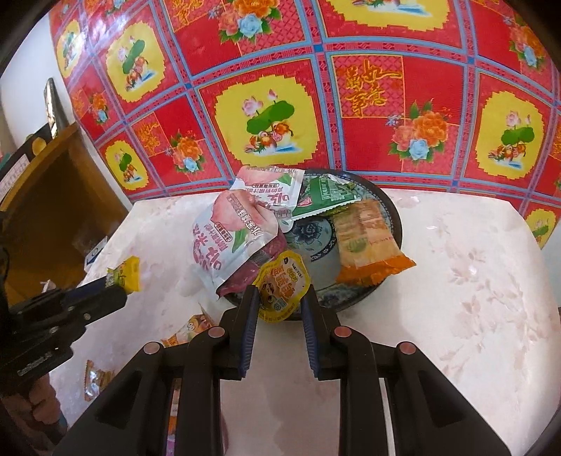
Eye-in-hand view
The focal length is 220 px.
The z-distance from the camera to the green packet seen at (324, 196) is 0.172 m.
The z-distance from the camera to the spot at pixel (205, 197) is 0.291 m.
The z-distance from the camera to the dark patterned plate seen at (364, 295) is 0.127 m.
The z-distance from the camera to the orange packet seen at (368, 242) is 0.133 m.
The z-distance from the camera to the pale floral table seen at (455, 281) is 0.125 m.
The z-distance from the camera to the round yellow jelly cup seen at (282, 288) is 0.115 m.
